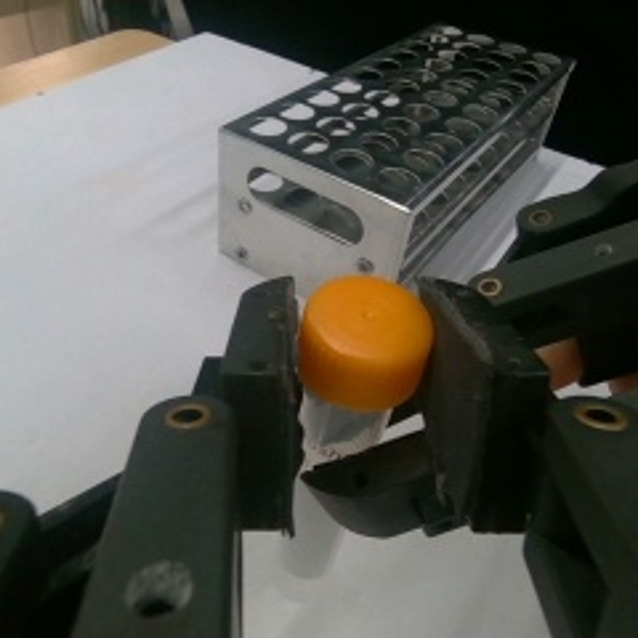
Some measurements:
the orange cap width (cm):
2.1
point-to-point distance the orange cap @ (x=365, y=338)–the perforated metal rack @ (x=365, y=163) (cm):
18.3
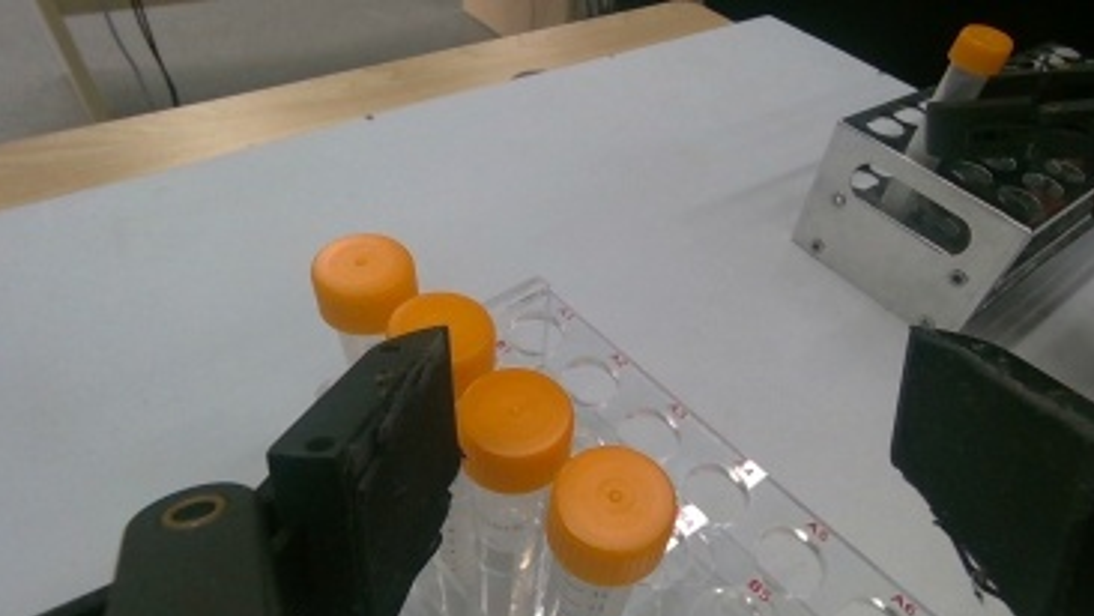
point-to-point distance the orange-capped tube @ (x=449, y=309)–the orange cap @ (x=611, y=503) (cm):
5.2
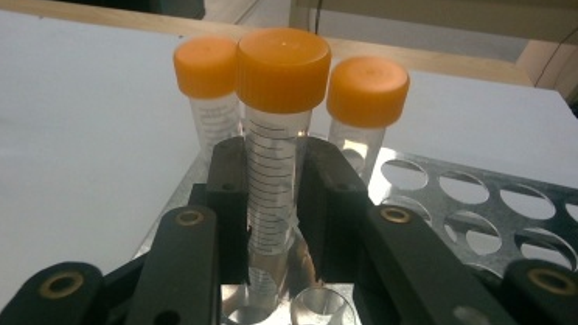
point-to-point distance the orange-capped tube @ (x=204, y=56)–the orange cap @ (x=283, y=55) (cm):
4.5
